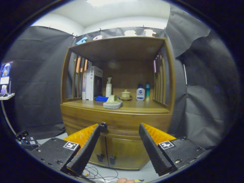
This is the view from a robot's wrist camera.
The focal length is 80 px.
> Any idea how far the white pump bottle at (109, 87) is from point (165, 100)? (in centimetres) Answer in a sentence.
Taking depth into account, the white pump bottle at (109, 87) and point (165, 100) are 42.9cm apart.
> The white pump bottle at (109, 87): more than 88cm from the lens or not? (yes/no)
no
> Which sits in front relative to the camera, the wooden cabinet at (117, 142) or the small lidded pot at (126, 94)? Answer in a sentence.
Of the wooden cabinet at (117, 142) and the small lidded pot at (126, 94), the camera is closer to the wooden cabinet.
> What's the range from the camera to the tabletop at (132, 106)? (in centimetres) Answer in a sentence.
Judging by eye, the tabletop at (132, 106) is 40.0cm from the camera.
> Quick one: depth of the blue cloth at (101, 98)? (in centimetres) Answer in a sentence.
The camera sees the blue cloth at (101, 98) at a depth of 53.8cm.
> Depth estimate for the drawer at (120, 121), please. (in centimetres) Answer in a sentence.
The drawer at (120, 121) has a depth from the camera of 30.0cm.
